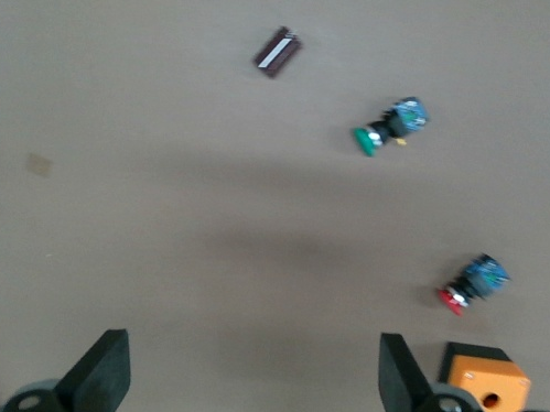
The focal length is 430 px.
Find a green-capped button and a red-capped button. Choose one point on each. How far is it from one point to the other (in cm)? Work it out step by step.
Green-capped button: at (391, 128), depth ≈ 47.6 cm
Red-capped button: at (473, 284), depth ≈ 51.1 cm
Gap in the image plane ≈ 21.2 cm
Depth gap = 51.1 - 47.6 = 3.5 cm
Straight-line distance = sqrt(gap in the image plane^2 + depth gap^2) = sqrt(21.2^2 + 3.5^2) = 21.5 cm
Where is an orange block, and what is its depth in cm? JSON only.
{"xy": [487, 383], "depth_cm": 49.7}
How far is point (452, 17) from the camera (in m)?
0.476
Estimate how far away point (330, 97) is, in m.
0.495
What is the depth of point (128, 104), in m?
0.500
